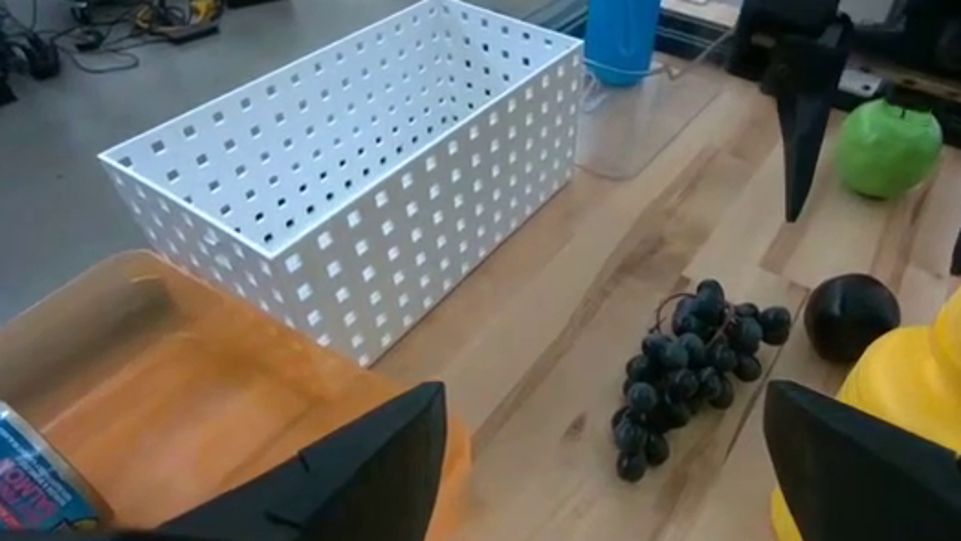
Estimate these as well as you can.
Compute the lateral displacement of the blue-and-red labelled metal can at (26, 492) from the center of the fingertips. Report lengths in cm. 23.9 centimetres left
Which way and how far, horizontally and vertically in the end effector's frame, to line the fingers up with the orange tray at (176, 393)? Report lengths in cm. 24.1 centimetres left and 12.1 centimetres down
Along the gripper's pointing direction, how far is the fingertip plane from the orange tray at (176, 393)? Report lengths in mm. 220 millimetres
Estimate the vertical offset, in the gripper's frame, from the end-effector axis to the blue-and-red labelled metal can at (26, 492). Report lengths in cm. 11.0 centimetres down
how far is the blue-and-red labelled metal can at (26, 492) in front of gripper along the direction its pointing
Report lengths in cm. 11.3 centimetres
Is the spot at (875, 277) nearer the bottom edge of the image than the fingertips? no
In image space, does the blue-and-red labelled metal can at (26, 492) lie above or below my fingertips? below
